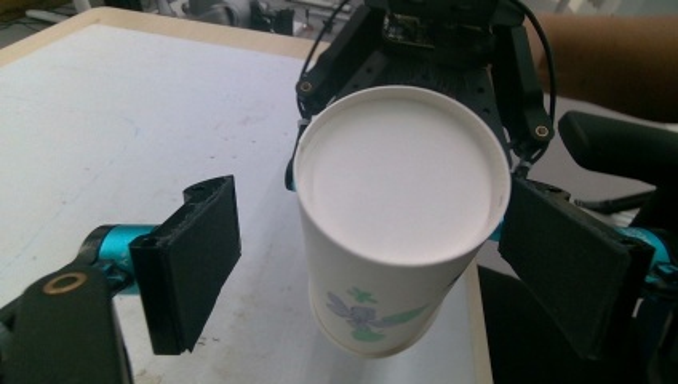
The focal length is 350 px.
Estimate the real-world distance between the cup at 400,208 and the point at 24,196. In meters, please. 0.309 meters
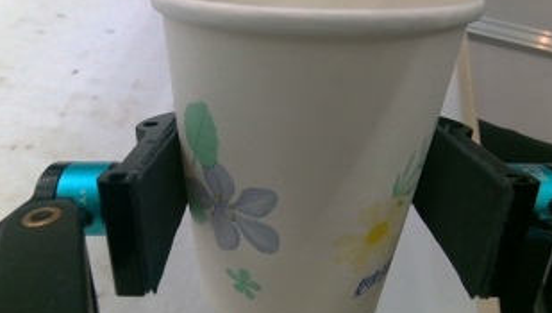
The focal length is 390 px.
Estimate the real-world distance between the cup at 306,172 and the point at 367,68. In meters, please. 0.021 meters
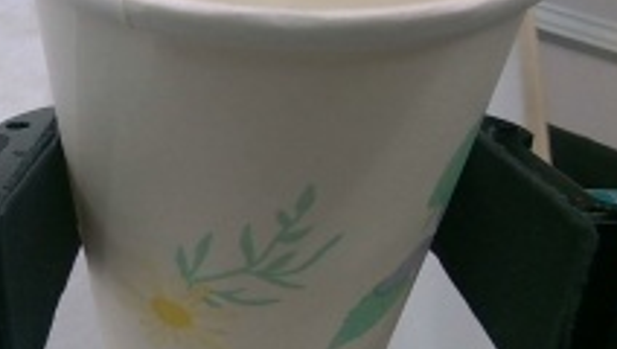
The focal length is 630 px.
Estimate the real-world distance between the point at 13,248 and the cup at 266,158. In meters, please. 0.033 meters
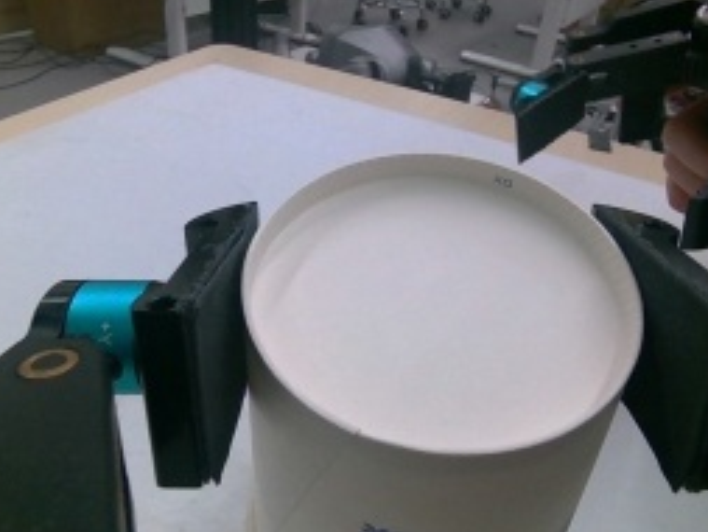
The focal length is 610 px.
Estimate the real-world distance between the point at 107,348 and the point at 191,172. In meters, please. 0.365 meters
